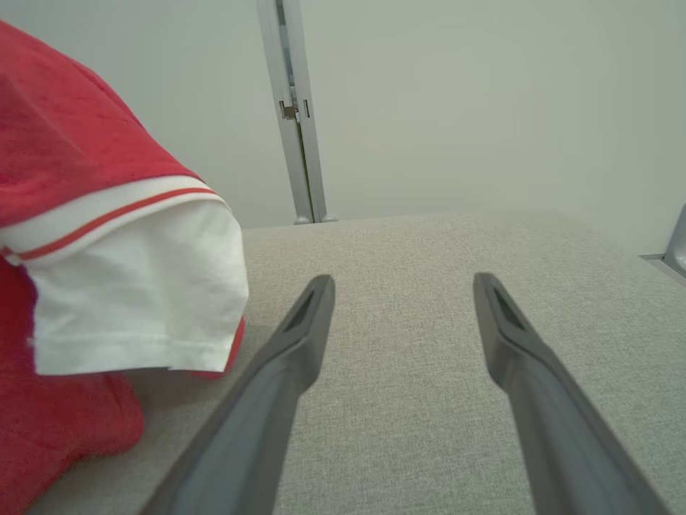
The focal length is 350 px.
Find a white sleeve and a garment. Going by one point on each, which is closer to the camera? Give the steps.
White sleeve: pixel (180, 262), depth ≈ 19.1 cm
Garment: pixel (56, 158), depth ≈ 15.2 cm
Depths: 15.2 < 19.1
Answer: garment
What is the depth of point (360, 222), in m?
0.507
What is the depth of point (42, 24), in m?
0.618
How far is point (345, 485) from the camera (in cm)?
19.9
